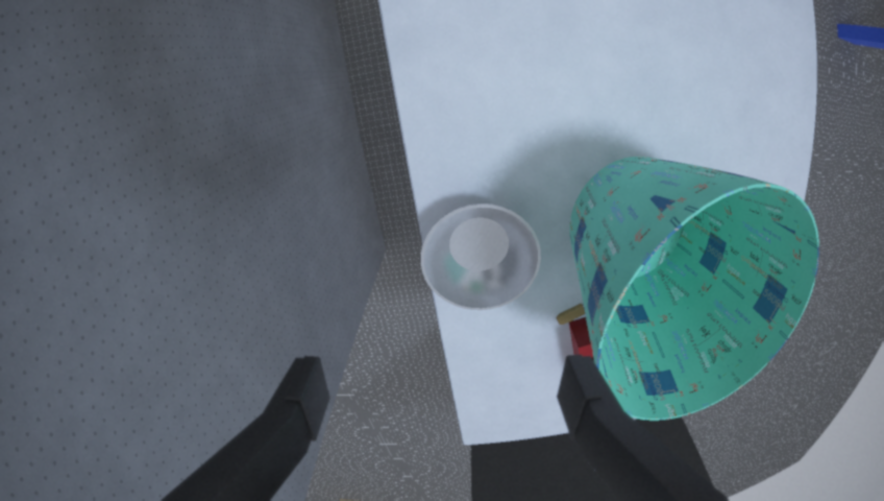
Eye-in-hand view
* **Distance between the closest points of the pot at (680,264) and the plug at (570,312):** 32mm
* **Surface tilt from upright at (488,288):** 37°
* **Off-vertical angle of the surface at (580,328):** 0°
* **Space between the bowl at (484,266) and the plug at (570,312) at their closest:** 92mm
